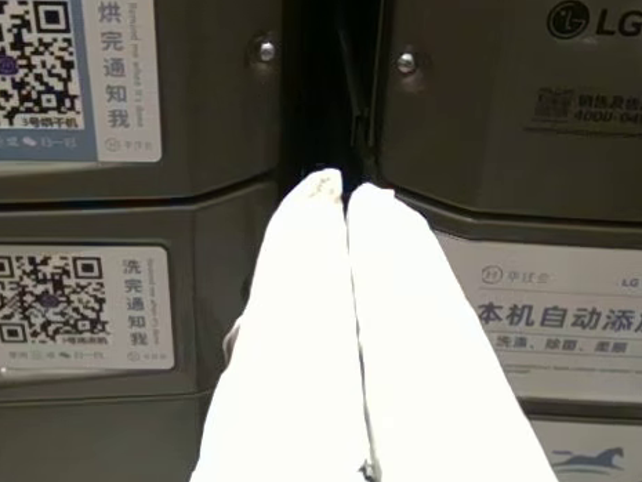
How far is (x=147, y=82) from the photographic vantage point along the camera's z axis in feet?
1.330

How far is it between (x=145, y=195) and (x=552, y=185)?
0.636ft

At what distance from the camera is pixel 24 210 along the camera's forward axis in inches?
17.29

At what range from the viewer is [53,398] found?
51.8 centimetres

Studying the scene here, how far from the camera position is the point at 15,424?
1.734ft

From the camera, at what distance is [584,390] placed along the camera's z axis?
522 mm

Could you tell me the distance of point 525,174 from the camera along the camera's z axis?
0.436 metres

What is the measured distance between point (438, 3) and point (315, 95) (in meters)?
0.094

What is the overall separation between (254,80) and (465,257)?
139mm

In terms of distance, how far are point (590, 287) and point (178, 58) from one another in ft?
0.780

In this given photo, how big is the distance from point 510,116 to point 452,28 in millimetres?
48

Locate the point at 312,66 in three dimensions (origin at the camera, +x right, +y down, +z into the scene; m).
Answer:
(-0.005, -0.087, 0.462)

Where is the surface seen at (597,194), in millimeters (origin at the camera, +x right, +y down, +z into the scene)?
(130, -22, 442)

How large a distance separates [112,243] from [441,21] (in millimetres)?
192

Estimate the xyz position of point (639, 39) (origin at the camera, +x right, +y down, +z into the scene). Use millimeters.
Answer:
(132, -84, 394)

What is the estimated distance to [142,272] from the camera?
470 millimetres

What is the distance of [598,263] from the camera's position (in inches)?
18.39

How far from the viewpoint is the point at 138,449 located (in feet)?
1.818
